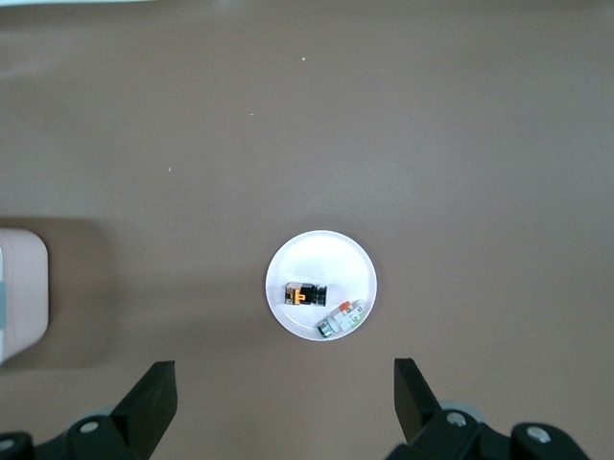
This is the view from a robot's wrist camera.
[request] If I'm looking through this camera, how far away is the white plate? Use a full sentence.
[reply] The distance from the camera to the white plate is 63.0cm.
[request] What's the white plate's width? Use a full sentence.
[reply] Measured across, the white plate comes to 18.5cm.
